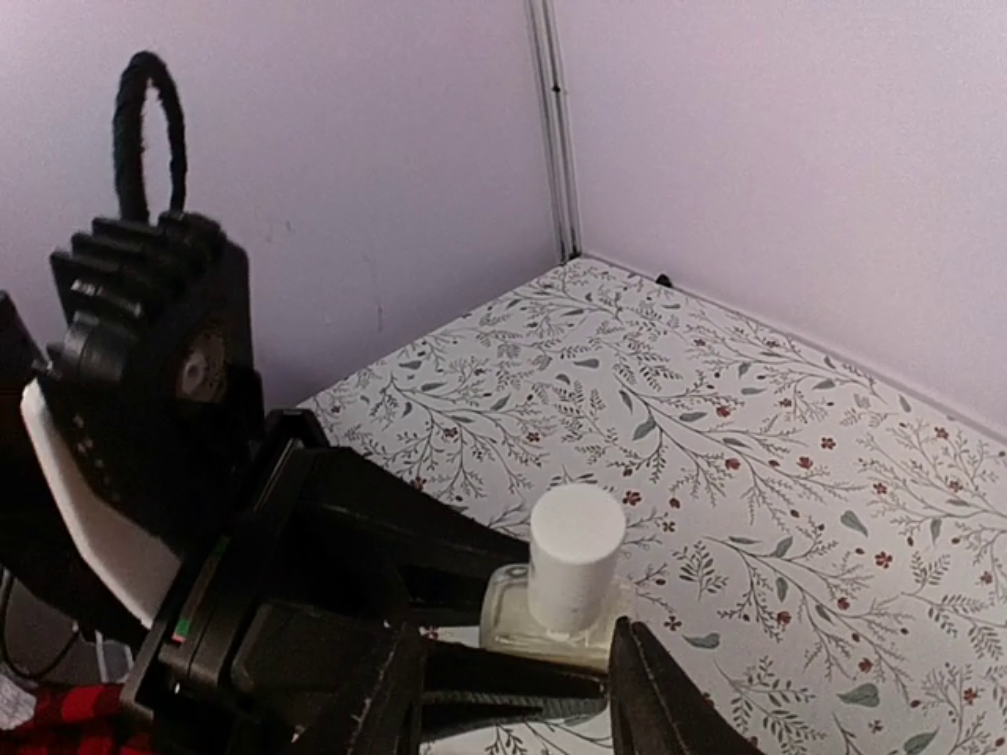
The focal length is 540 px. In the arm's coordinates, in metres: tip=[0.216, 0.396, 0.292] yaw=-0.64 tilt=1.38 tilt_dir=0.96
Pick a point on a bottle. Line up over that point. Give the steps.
Bottle: at (554, 606)
Spot straight below the gripper: (521, 668)
Offset right in the image ≈ 0.009 m
Offset up in the image ≈ 0.004 m
Image right, in the arm's axes = (cos(yaw), sin(yaw)) = (cos(-0.64), sin(-0.64)) = (0.802, -0.597)
Image up, in the arm's axes = (-sin(yaw), cos(yaw)) = (0.597, 0.802)
Move = offset right × image right + offset up × image up = 0.009 × (0.802, -0.597) + 0.004 × (0.597, 0.802) = (0.010, -0.002) m
Target = tip + move = (0.216, 0.396) + (0.010, -0.002) = (0.226, 0.394) m
Length of the move = √(0.010² + (-0.002)²) = 0.010 m
Lined up already (within 0.02 m)? 0.010 < 0.02, so yes
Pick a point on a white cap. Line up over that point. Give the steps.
White cap: at (578, 522)
Spot straight below the gripper: (521, 668)
Offset right in the image ≈ 0.015 m
Offset up in the image ≈ 0.008 m
Image right, in the arm's axes = (cos(yaw), sin(yaw)) = (cos(-0.64), sin(-0.64)) = (0.802, -0.597)
Image up, in the arm's axes = (-sin(yaw), cos(yaw)) = (0.597, 0.802)
Move = offset right × image right + offset up × image up = 0.015 × (0.802, -0.597) + 0.008 × (0.597, 0.802) = (0.017, -0.003) m
Target = tip + move = (0.216, 0.396) + (0.017, -0.003) = (0.233, 0.393) m
Length of the move = √(0.017² + (-0.003)²) = 0.017 m
Lined up already (within 0.02 m)? 0.017 < 0.02, so yes
